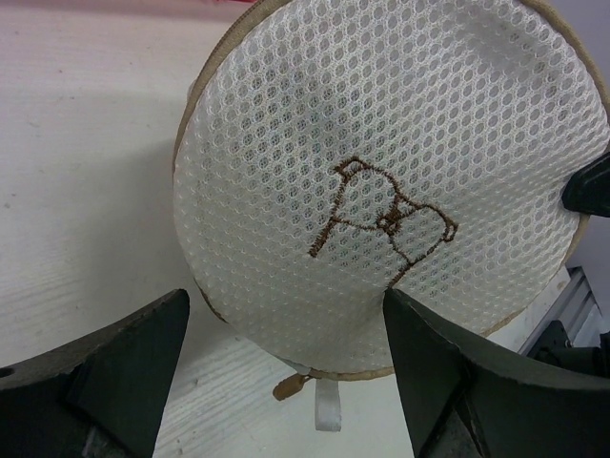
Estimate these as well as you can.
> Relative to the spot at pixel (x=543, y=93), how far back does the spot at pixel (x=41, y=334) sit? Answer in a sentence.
The extra depth of the spot at pixel (x=41, y=334) over the spot at pixel (x=543, y=93) is 6.0 cm.
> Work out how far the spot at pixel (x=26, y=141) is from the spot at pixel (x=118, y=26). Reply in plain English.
Straight-line distance, the spot at pixel (x=26, y=141) to the spot at pixel (x=118, y=26): 10.8 cm.
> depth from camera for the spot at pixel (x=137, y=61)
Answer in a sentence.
In this image, the depth of the spot at pixel (x=137, y=61) is roughly 25.3 cm.
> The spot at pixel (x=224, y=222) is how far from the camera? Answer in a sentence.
Seen from the camera, the spot at pixel (x=224, y=222) lies at a depth of 12.9 cm.
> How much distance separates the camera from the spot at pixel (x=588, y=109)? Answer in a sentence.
The spot at pixel (x=588, y=109) lies at roughly 12.4 cm from the camera.
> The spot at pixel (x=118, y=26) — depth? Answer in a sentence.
Seen from the camera, the spot at pixel (x=118, y=26) lies at a depth of 25.1 cm.
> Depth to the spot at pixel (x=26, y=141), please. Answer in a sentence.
The camera sees the spot at pixel (x=26, y=141) at a depth of 19.9 cm.
